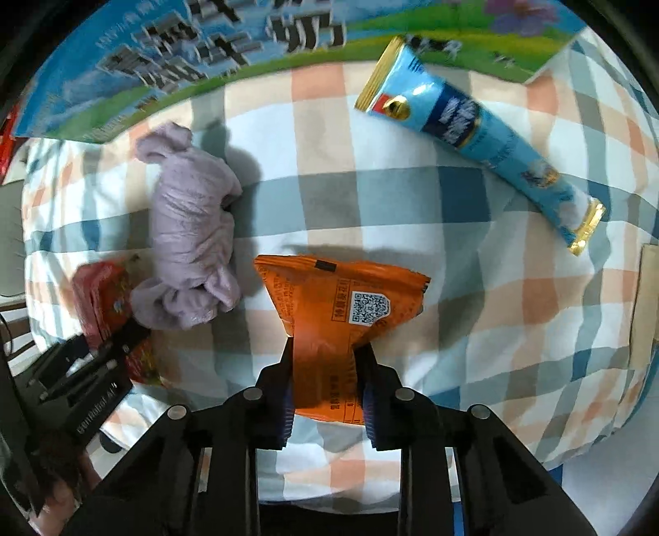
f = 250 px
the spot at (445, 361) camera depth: 14.0 centimetres.
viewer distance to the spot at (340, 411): 9.5 centimetres.
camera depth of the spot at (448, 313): 13.3 centimetres.
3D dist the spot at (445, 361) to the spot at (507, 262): 7.1 centimetres.
